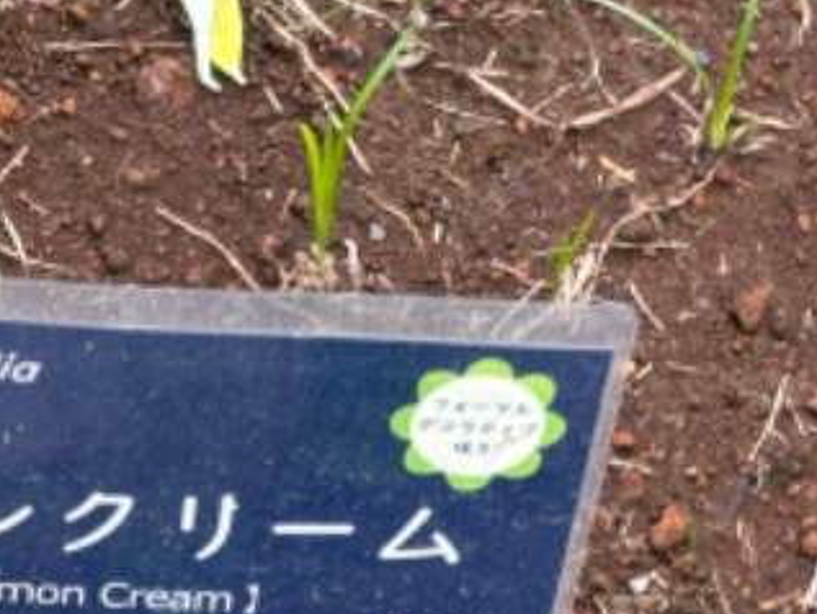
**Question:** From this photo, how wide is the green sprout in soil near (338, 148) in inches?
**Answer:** 0.5 inches

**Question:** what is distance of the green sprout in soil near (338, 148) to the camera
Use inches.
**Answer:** 31.3 inches

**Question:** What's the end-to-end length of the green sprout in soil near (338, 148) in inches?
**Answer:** 2.3 inches

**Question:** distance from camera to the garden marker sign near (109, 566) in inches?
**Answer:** 25.0 inches

